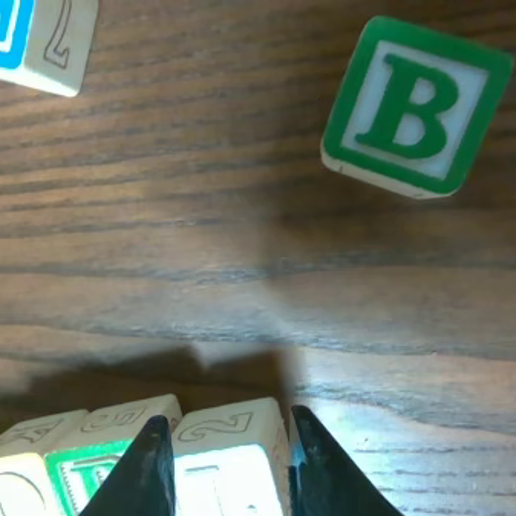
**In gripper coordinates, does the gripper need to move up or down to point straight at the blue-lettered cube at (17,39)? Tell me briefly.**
Shift up.

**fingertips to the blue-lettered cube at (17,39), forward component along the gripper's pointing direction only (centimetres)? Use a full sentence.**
Projected onto the approach axis, the distance from the fingertips to the blue-lettered cube at (17,39) comes to 6.0 cm.

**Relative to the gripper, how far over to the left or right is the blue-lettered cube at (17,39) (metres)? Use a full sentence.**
The horizontal offset in the image from the tool tip to the blue-lettered cube at (17,39) is 0.048 m left.

